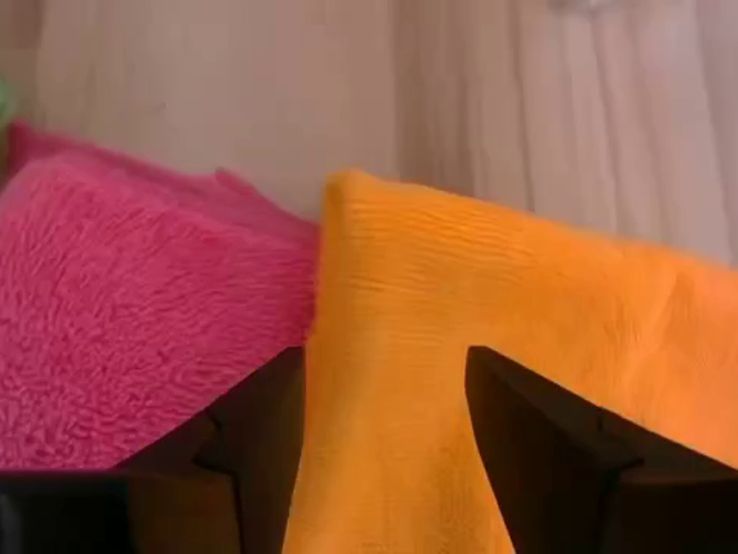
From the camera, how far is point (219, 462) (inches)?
Approximately 2.3 in.
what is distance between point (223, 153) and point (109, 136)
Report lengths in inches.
Approximately 1.3 in.
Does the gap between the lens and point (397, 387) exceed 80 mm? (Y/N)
Y.
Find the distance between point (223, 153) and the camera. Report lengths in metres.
Approximately 0.150 m.
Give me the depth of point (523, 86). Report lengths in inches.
Approximately 7.5 in.
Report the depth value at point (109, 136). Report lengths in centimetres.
Approximately 14.0 cm.
